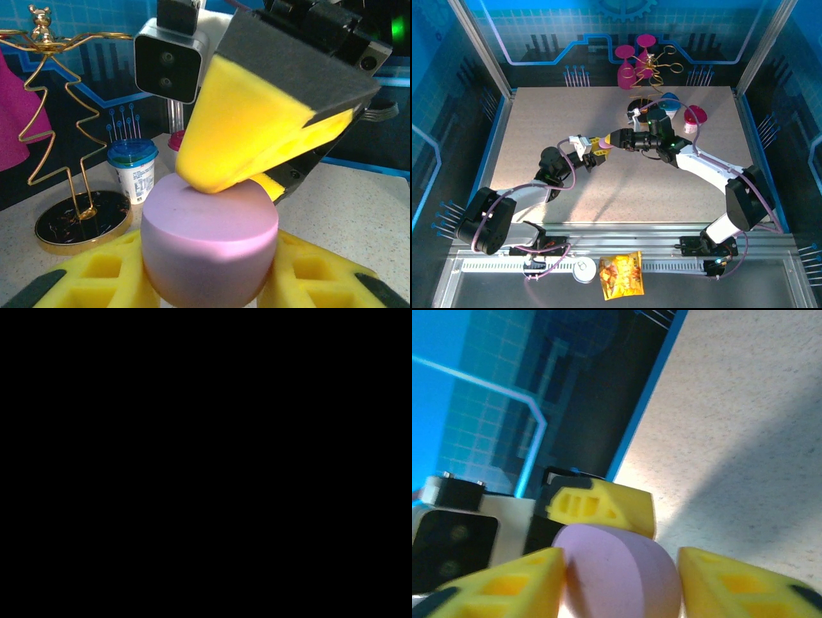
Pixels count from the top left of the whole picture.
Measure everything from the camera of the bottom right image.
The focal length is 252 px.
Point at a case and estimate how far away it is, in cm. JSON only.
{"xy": [617, 573], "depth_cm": 8.0}
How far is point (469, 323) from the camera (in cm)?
50.2
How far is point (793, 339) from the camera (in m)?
0.31
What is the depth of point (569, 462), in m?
0.68
